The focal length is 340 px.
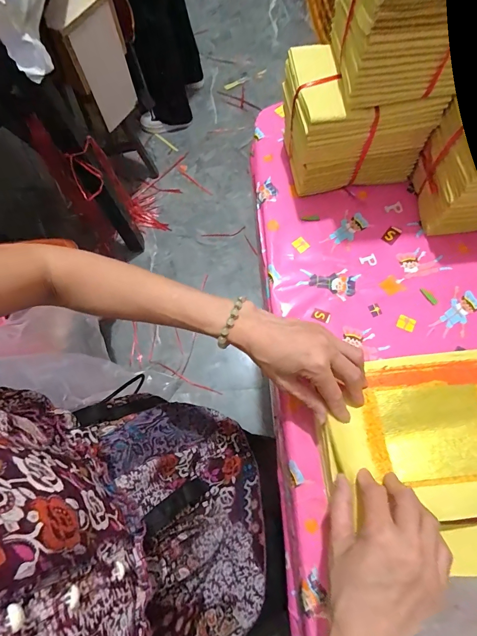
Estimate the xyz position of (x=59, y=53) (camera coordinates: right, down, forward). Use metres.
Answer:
(-0.502, -0.742, 0.960)

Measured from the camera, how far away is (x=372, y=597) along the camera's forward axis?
250mm

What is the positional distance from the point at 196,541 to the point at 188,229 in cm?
111.6

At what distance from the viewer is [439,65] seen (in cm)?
33.9

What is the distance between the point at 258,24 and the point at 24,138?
3.876 ft

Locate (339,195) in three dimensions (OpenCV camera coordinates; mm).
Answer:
(148, -179, 499)

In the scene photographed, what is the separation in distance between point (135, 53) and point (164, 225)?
0.712m

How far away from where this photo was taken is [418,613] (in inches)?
9.75

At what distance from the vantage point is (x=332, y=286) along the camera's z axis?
0.456m

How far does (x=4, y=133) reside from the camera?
119.5cm

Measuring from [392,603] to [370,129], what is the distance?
456 mm

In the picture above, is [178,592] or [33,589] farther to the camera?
[178,592]

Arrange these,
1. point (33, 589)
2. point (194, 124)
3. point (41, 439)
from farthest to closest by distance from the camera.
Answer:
point (194, 124)
point (41, 439)
point (33, 589)

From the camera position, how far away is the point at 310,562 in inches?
14.04

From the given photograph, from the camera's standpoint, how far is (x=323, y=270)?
46.7 centimetres

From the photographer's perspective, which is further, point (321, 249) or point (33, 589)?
point (321, 249)

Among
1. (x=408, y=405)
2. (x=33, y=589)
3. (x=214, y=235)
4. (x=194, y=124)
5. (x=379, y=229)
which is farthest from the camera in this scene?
(x=194, y=124)

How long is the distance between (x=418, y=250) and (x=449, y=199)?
77mm

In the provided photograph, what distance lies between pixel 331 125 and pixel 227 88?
1424 mm

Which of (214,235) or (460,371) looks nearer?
(460,371)

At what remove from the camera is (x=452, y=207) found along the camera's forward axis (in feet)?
1.350

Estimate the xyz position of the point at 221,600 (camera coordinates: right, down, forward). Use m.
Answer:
(-0.024, 0.394, 0.478)

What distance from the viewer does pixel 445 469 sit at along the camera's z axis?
345 mm
